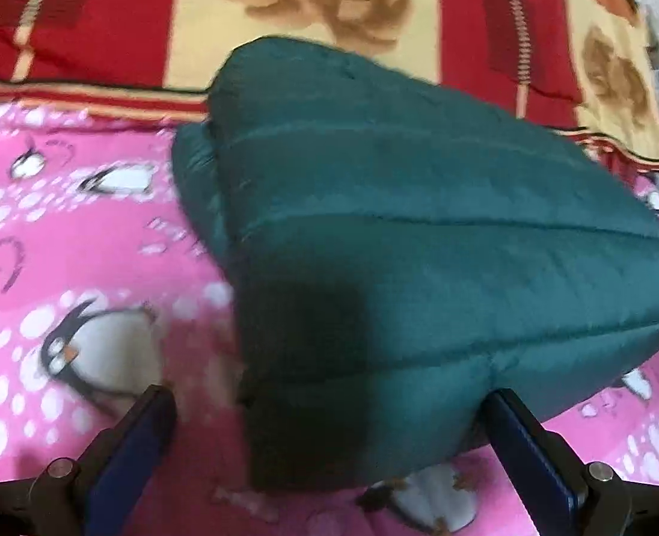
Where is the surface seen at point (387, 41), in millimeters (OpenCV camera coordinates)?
(57, -228, 318)

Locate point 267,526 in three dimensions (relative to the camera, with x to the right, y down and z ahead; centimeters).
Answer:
(-1.9, 7.7, 9.1)

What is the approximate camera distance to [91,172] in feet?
0.697

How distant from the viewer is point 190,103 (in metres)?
0.279

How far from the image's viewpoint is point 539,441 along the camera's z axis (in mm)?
77

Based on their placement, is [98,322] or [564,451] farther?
[98,322]

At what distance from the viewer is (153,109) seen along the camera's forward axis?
10.37 inches

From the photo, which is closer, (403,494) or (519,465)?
(519,465)

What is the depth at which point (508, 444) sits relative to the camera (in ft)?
0.290

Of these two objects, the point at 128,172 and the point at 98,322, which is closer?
the point at 98,322

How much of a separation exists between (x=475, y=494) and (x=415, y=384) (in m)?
0.064

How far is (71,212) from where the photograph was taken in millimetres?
174

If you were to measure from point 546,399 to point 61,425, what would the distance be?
174 millimetres

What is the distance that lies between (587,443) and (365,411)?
0.455ft

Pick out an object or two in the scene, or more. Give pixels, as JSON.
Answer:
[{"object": "dark green quilted puffer jacket", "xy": [395, 236]}, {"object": "pink penguin-print bedcover", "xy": [5, 272]}]

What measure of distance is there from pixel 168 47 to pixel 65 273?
0.227 metres

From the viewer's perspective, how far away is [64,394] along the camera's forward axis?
0.311 feet

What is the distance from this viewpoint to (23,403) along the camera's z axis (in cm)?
8.8
